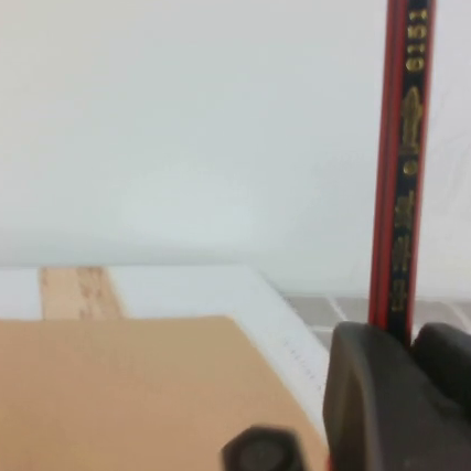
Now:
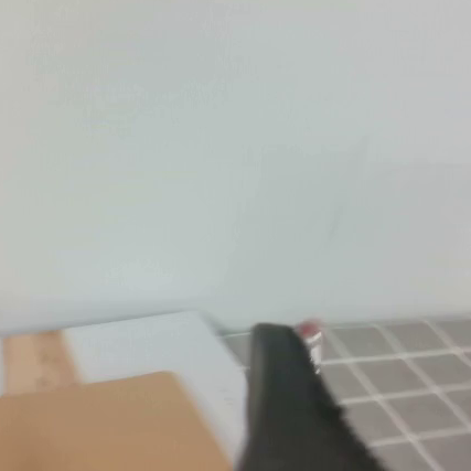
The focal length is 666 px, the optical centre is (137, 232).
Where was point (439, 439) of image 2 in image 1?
out of view
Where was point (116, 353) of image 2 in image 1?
[166, 294]
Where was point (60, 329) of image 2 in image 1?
[101, 266]
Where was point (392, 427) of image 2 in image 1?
hidden
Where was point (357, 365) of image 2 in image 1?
hidden
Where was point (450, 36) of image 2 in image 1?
out of view
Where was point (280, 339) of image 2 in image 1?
on the gripper
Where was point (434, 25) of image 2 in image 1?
out of view
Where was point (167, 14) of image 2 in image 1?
out of view
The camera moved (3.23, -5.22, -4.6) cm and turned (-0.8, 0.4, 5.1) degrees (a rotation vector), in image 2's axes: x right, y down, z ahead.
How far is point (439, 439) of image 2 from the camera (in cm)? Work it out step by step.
Match in image 1: out of view, so can't triangulate
Estimated depth ≈ 44.1 cm
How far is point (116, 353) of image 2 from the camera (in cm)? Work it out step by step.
Match in image 1: (166, 294)
Lens distortion: small
Corrected for the turn = (166, 294) rotated by (0.8, -0.4, -5.1) degrees = (166, 282)
Parallax in y = 282 − 353 = -71 px
Pixels from centre = 282 − 232 = 50 px
Depth = (focal length × move down − pixels from centre × move ahead) / parallax = (666 × (-5.22) − 50 × (-4.6)) / (-71) = (-3476.52 − (-230)) / (-71) = -3246.52 / (-71) = 45.7 cm
